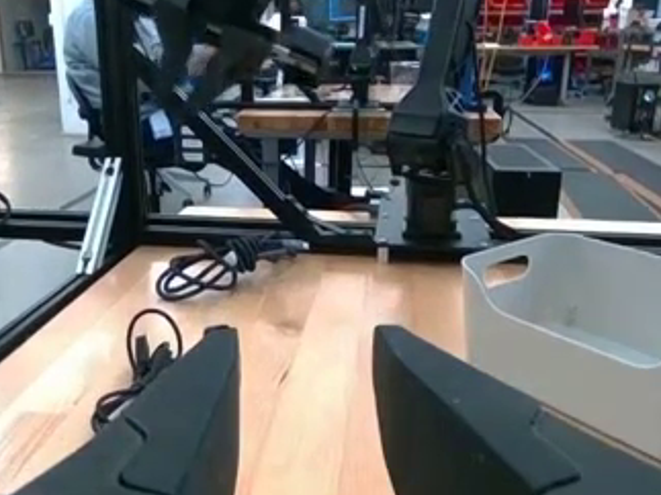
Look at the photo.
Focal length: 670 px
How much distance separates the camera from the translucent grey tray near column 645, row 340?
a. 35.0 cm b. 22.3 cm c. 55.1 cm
c. 55.1 cm
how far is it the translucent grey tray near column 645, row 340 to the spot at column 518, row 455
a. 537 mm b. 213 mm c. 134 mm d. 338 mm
a. 537 mm
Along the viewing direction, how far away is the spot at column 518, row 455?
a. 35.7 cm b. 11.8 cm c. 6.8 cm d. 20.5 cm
c. 6.8 cm
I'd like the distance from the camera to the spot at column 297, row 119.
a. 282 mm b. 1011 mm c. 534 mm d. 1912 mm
d. 1912 mm
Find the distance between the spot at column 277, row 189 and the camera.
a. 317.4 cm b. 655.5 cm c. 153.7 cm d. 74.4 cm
d. 74.4 cm
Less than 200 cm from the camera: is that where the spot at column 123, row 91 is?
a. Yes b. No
a. Yes
